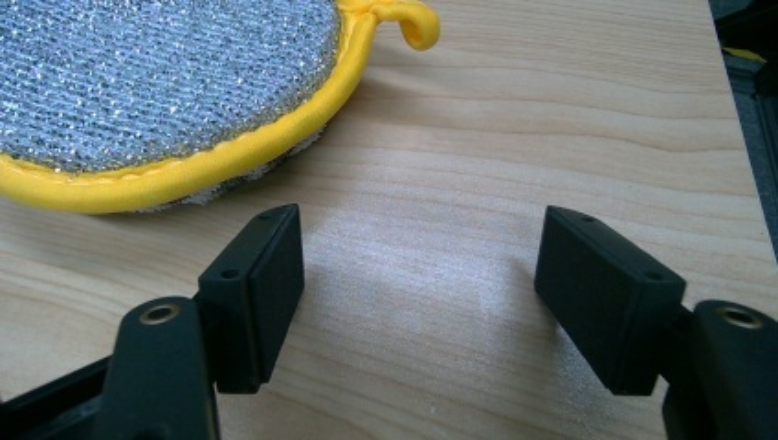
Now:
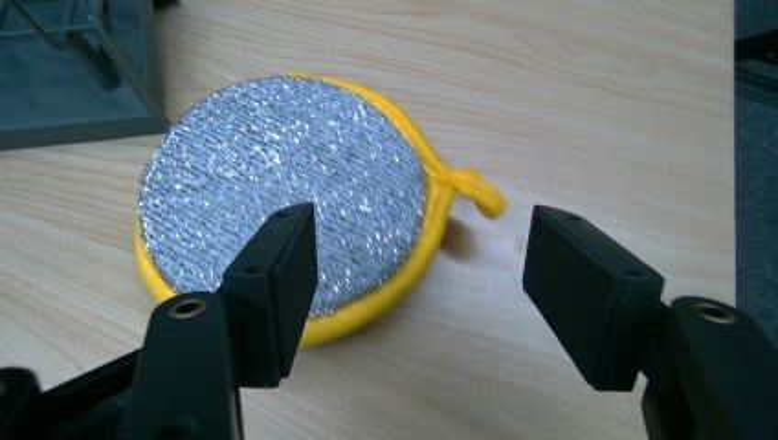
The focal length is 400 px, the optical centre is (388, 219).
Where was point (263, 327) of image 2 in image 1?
on the gripper
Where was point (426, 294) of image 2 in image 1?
[357, 161]
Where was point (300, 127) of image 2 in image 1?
out of view
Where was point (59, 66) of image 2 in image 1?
out of view
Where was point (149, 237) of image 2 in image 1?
out of view
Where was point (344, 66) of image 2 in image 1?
out of view
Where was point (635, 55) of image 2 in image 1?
out of view
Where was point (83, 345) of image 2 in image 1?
out of view
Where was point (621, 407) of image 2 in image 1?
hidden
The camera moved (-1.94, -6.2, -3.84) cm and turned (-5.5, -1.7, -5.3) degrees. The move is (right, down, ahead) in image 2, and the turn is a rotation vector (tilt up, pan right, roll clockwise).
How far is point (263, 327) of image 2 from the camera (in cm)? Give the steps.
Match in image 1: it moves with the camera, so can't triangulate
Estimated depth ≈ 7.1 cm
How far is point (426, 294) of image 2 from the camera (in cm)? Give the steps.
Match in image 1: (357, 161)
Lens distortion: small
Without the rotation = (357, 161) rotated by (5.5, 1.7, 5.3) degrees = (376, 119)
Disparity in y = 119 - 294 = -175 px
Pixels from centre = 119 - 219 = -100 px
Depth = (focal length × move down - pixels from centre × move ahead) / disparity = (400 × (-6.2) - (-100) × (-3.84)) / (-175) = (-2480 - 384) / (-175) = -2864 / (-175) = 16.4 cm
